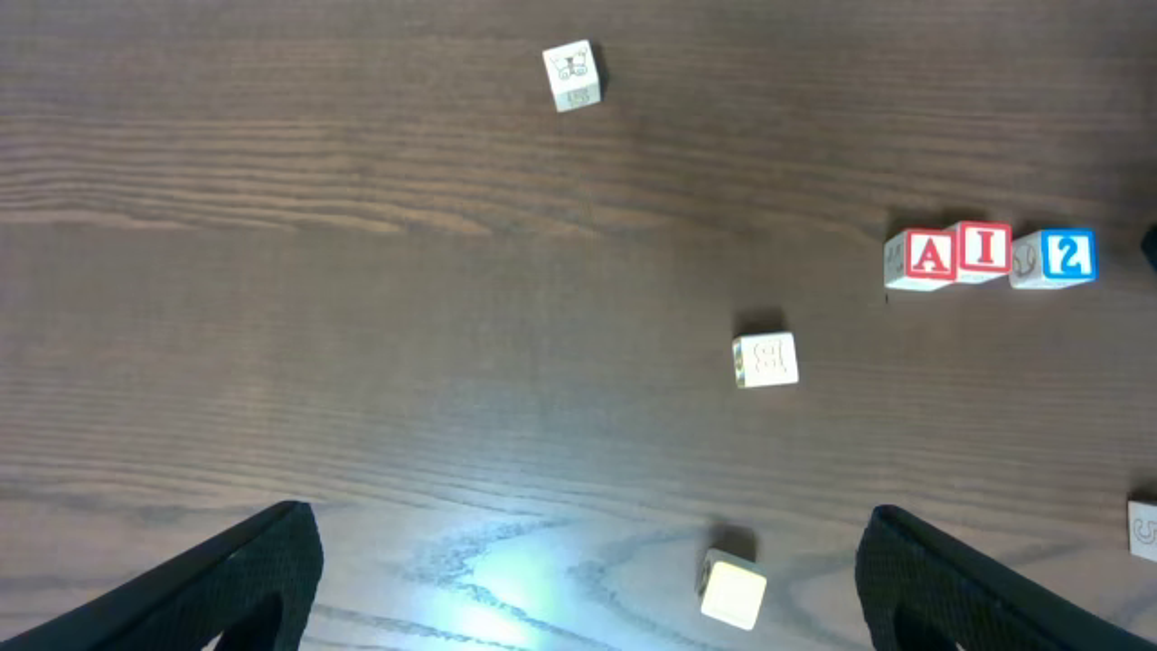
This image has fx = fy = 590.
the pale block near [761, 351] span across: 0.035 metres
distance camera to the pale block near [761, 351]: 0.340 metres
